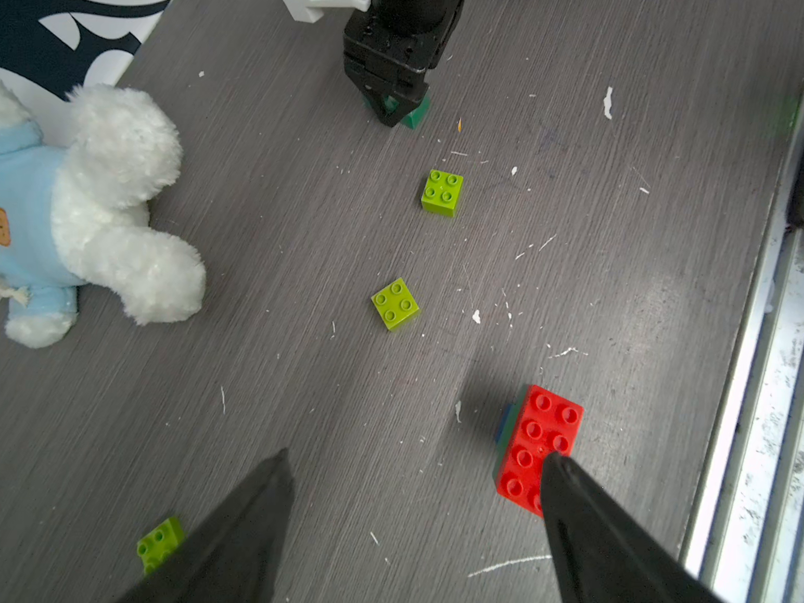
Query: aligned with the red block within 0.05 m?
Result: No
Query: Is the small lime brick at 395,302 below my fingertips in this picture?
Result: No.
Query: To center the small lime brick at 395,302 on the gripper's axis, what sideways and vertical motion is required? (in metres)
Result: The sideways and vertical offset from the gripper's axis to the small lime brick at 395,302 is 0.012 m left and 0.063 m down.
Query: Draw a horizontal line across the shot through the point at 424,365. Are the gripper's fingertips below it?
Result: Yes.
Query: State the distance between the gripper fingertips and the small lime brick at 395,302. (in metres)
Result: Measured from the fingertips, the small lime brick at 395,302 is 0.209 m away.
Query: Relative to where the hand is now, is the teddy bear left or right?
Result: Compared with the jaws, the teddy bear is off to the left.
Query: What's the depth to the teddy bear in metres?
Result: Seen from the camera, the teddy bear lies at a depth of 0.293 m.
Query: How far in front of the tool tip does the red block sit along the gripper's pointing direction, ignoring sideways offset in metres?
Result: The red block lies ahead of the gripper tips, along the gripper axis, by 0.087 m.
